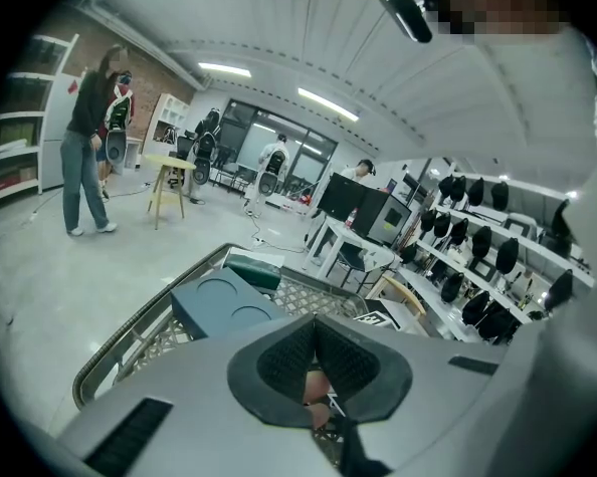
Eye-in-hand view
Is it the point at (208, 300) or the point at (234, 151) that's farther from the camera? The point at (234, 151)
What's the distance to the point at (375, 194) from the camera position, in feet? 4.3 ft
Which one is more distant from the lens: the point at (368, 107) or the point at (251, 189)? The point at (251, 189)
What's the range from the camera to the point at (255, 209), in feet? 9.9 ft
